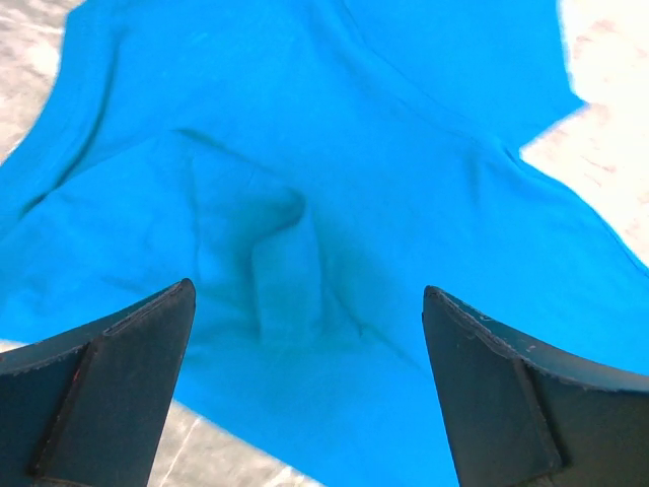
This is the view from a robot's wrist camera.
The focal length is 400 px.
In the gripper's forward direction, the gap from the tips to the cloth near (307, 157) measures 13.4 cm.
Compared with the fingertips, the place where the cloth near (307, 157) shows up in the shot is higher.
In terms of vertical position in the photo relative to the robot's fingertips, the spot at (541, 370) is further down.
